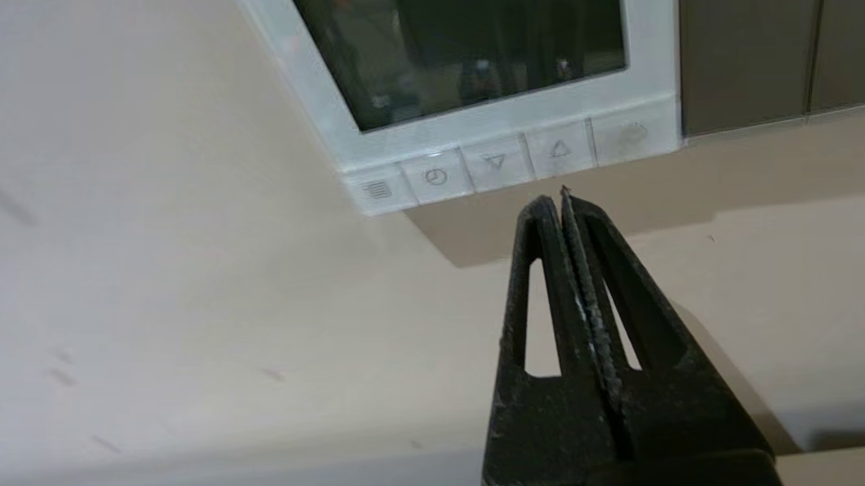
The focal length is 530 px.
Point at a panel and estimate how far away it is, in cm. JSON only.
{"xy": [648, 27], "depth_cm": 10.6}
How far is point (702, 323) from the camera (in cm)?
20.3
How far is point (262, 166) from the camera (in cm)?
15.0
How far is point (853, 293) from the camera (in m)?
0.19
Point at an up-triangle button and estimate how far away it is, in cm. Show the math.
Pixel: (559, 150)
Endpoints: (530, 156), (591, 142)
Apparent size = √((591 − 530)² + (156 − 142)²) = 63 px
Physical size ≈ 1.5 cm
Distance = focal length × physical size ÷ apparent size = 530 × 1.5 ÷ 63 = 12.6 cm
